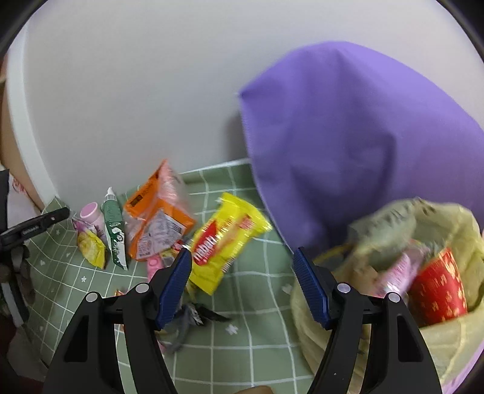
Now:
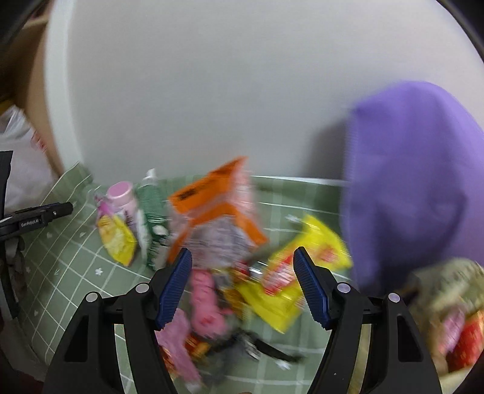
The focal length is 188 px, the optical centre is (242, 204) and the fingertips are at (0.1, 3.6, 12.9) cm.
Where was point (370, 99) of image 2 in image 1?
[257, 78]
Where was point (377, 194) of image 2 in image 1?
[287, 160]
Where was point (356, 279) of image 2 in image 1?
[285, 241]
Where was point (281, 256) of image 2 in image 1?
[205, 231]
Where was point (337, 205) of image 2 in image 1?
[252, 180]
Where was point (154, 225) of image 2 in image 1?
[112, 228]
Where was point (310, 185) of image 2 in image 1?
[225, 169]
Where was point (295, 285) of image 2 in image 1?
[220, 254]
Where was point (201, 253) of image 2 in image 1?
[150, 243]
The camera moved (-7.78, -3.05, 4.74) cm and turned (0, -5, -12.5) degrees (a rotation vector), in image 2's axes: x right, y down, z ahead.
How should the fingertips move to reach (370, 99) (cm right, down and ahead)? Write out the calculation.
In image 1: (257, 78)
Lens distortion: too large to triangulate
Estimated depth ≈ 15.4 cm
Right of the camera ≈ 14.9 cm
Down from the camera ≈ -12.1 cm
Offset = (right, down, depth) − fingertips = (14.9, -12.1, 15.4) − (0.1, 3.6, 12.9) = (14.8, -15.7, 2.5) cm
Would the fingertips close on that exact spot? no
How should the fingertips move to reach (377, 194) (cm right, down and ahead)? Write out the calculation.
In image 1: (287, 160)
Lens distortion: too large to triangulate
Estimated depth ≈ 19.1 cm
Right of the camera ≈ 17.0 cm
Down from the camera ≈ -1.2 cm
Offset = (right, down, depth) − fingertips = (17.0, -1.2, 19.1) − (0.1, 3.6, 12.9) = (16.9, -4.8, 6.2) cm
Would the fingertips close on that exact spot? no
